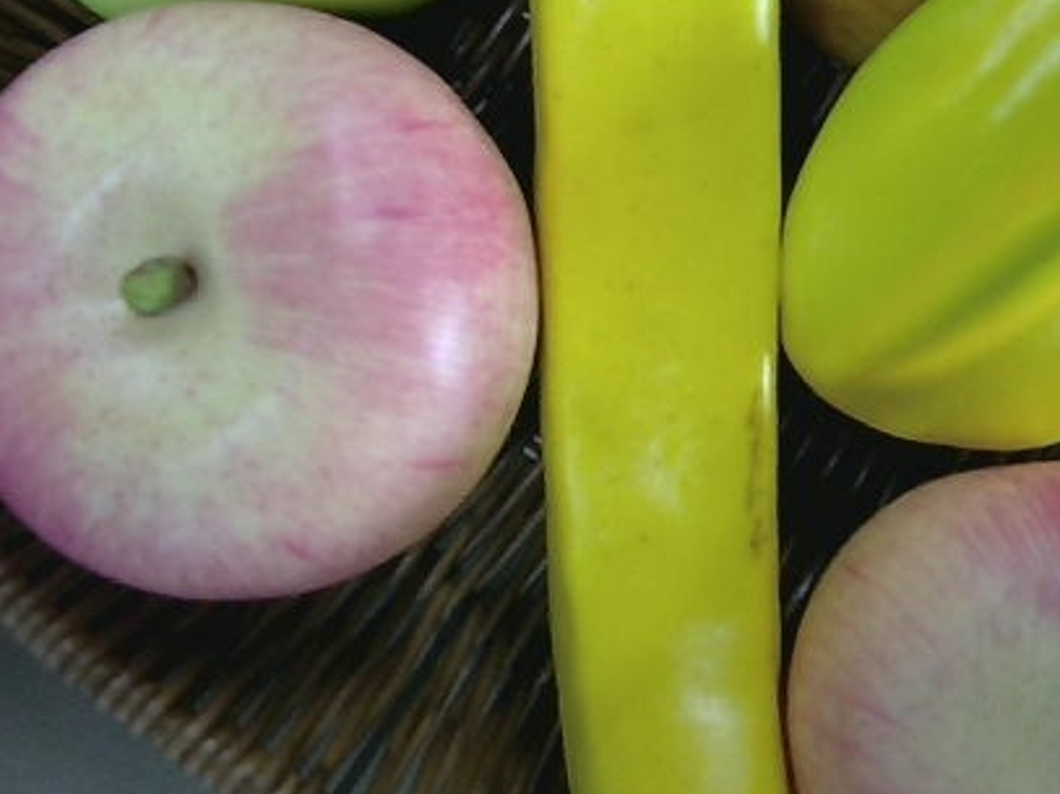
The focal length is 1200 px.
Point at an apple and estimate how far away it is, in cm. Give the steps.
Position in the image: (230, 266)
Opposite edges: (233, 3), (233, 597)
Size in the image = 597 - 3 = 594 px
Real size: about 7.9 cm
Distance from the camera = focal length * real size / size in the image = 1200 * 7.9 / 594 = 16.0 cm
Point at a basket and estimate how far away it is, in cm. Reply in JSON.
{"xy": [376, 714], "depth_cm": 19.3}
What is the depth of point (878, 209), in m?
0.169
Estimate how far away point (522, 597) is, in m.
0.215
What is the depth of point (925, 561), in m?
0.165
